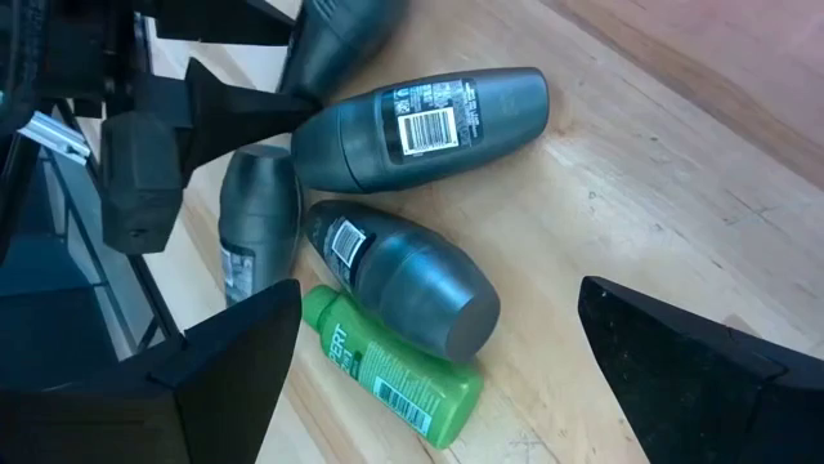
Question: What would it take, sideways and vertically, for the arm to point at the green bottle located at column 393, row 374? A rough figure will do.
Answer: left by 2cm and down by 7cm

Question: Does the TCP fall short of the green bottle located at column 393, row 374 after 2cm along its heading? Answer yes or no.
Answer: yes

